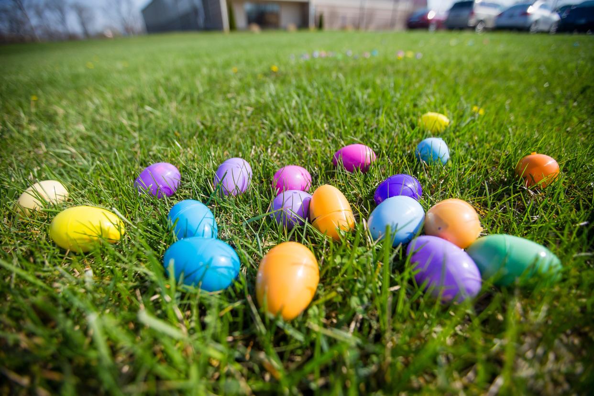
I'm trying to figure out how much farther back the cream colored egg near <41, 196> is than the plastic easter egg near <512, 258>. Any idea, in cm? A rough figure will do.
9 cm
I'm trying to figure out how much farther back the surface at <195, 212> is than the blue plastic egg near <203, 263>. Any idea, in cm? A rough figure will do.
5 cm
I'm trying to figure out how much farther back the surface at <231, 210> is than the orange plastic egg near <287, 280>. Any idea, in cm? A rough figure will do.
10 cm
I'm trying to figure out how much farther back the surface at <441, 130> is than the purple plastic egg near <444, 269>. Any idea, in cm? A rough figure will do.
21 cm
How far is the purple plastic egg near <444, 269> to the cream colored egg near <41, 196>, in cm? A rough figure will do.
36 cm
